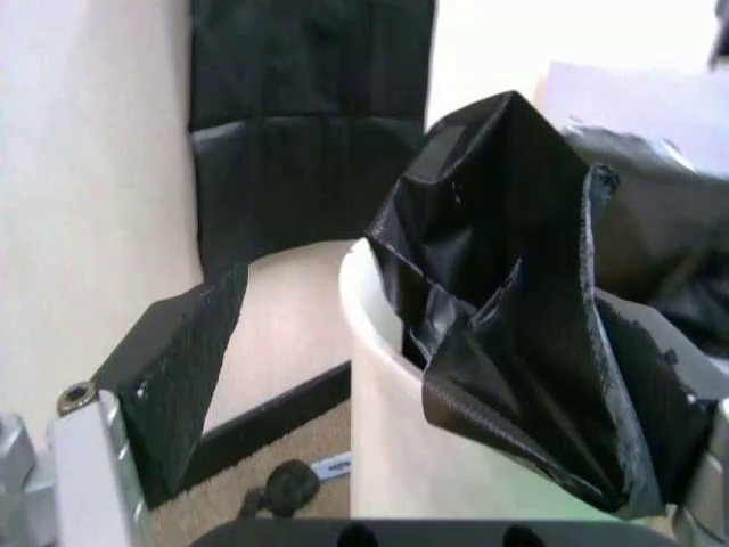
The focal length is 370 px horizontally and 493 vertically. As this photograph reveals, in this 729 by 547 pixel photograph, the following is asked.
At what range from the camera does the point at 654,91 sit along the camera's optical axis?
2.014 feet

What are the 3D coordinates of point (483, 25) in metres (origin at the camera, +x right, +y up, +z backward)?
(0.190, 0.295, -0.583)

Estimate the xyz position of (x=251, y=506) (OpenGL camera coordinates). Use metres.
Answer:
(-0.133, -0.206, -0.438)

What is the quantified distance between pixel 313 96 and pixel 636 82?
0.583 meters

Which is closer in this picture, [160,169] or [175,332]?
[175,332]

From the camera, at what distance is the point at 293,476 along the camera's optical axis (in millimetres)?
472

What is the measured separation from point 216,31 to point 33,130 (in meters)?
0.147

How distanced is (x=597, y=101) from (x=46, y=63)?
0.792m

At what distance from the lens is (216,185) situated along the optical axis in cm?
32.8

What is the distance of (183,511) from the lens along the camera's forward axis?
42.2 centimetres

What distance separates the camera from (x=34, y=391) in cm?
31.8

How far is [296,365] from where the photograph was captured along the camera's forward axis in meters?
0.518

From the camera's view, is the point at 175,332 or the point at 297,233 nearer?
the point at 175,332

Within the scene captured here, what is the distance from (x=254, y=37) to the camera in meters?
0.324

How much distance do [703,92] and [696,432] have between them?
71.4 cm

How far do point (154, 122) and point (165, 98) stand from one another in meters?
0.019

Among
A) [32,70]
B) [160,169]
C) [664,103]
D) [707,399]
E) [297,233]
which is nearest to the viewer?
[707,399]

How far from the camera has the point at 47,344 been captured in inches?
12.39

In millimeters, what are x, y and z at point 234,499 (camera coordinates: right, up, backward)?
(-155, -203, -443)

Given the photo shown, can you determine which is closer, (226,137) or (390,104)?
(226,137)

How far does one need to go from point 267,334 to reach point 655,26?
4.245ft

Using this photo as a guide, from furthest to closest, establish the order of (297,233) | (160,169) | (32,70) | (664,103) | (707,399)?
(664,103) → (297,233) → (160,169) → (32,70) → (707,399)

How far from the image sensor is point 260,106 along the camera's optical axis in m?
0.346
